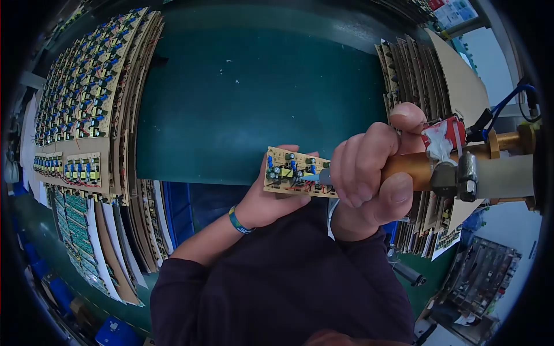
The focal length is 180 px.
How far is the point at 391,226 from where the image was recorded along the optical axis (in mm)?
951

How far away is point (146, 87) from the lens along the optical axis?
267mm

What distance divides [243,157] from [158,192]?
59.4 centimetres

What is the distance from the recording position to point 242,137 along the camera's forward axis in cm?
30.6

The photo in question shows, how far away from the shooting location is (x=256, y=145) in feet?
1.018

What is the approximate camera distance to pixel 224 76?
297 millimetres

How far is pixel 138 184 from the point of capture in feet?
1.777

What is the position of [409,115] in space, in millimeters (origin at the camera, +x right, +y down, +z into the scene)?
(68, -28, 69)

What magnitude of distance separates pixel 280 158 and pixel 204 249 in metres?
0.212

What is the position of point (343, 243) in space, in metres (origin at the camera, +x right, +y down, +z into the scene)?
(0.122, 0.132, 0.287)

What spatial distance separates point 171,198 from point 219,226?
1.949 ft

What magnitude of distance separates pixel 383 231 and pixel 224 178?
339mm

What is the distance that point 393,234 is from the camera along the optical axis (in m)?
0.957

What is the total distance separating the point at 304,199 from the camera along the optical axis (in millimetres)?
252

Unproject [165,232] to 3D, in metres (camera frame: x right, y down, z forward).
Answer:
(-0.520, 0.292, 0.677)

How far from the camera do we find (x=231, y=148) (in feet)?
0.997
